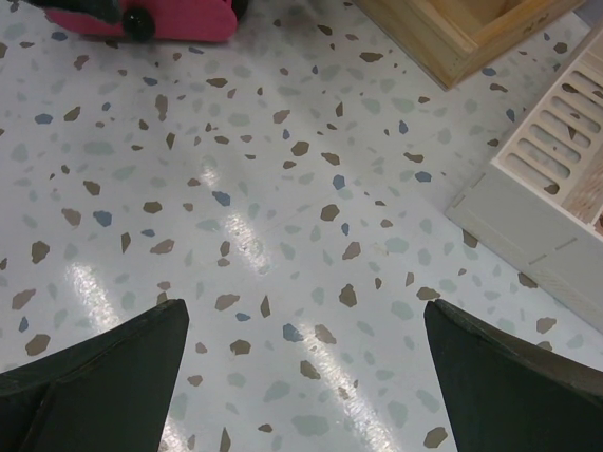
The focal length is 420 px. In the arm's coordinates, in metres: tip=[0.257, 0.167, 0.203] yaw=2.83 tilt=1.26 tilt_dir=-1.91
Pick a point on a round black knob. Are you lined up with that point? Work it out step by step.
Round black knob: at (138, 26)
Going straight down, the gripper lands at: (289, 372)
Gap right in the image ≈ -0.146 m
Gap up in the image ≈ 0.303 m
Image right, in the arm's axes = (cos(yaw), sin(yaw)) = (cos(2.83), sin(2.83)) = (-0.952, 0.307)
Image up, in the arm's axes = (-sin(yaw), cos(yaw)) = (-0.307, -0.952)
Move = gap right × image right + gap up × image up = -0.146 × (-0.952, 0.307) + 0.303 × (-0.307, -0.952) = (0.046, -0.333) m
Target = tip + move = (0.257, 0.167) + (0.046, -0.333) = (0.303, -0.166) m
Length of the move = √(0.046² + (-0.333)²) = 0.336 m
Lined up (within 0.02 m)? 0.336 ≥ 0.02, so no
